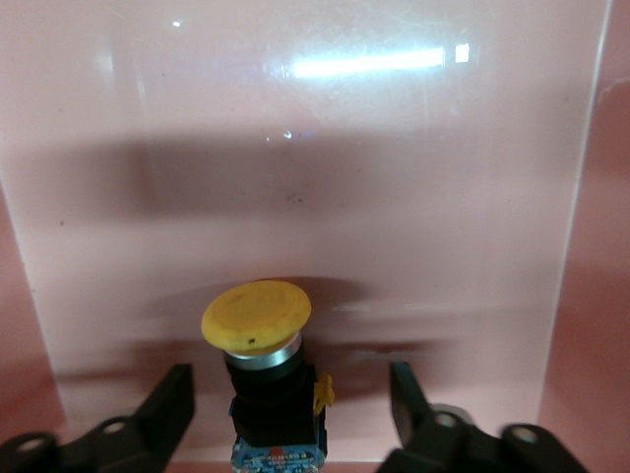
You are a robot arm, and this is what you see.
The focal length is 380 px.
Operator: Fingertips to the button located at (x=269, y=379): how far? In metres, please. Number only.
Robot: 0.032
